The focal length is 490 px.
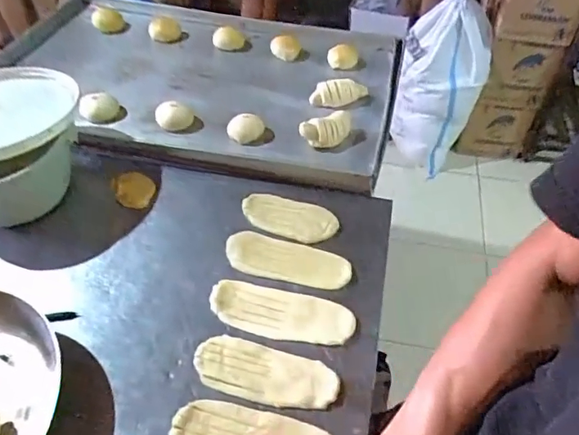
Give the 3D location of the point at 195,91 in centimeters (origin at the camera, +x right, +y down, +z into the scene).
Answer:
(-17.2, -23.0, 90.0)

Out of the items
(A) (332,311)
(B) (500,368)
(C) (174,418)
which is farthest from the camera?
(A) (332,311)

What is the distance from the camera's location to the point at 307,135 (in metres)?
0.75

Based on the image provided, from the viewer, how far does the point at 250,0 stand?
2.55 m

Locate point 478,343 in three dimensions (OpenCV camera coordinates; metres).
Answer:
(0.152, 0.101, 0.397)

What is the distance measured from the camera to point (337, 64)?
3.179ft

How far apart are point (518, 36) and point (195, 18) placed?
1.24 m

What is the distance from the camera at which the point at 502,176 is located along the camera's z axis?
201.3 cm

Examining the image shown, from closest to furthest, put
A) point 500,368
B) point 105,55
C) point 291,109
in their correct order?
point 500,368
point 291,109
point 105,55

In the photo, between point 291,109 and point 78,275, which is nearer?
point 78,275

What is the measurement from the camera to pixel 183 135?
774mm

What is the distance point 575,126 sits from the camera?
2.01 meters

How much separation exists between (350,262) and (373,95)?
1.294ft

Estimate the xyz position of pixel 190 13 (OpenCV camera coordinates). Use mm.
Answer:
(-208, -431, 1043)

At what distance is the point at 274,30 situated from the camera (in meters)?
1.05

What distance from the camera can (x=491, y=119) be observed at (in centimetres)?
196.9

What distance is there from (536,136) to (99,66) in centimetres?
177.2

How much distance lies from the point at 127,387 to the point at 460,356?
350 millimetres

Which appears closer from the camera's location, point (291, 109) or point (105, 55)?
point (291, 109)

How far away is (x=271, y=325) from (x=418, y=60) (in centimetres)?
153.1

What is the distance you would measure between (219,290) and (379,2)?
70.33 inches

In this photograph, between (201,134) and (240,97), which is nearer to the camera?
(201,134)

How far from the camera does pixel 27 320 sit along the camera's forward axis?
547 millimetres
